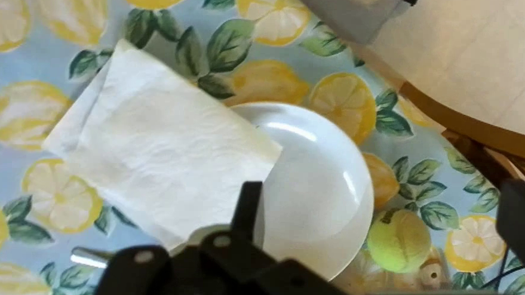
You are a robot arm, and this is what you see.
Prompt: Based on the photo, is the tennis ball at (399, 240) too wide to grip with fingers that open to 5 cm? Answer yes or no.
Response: yes

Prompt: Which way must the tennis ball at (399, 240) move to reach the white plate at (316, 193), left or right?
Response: left

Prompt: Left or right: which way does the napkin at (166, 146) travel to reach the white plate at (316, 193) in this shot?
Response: right

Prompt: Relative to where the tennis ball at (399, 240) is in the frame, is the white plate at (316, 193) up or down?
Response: up

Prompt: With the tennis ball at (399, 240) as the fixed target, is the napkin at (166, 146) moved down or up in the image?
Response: down

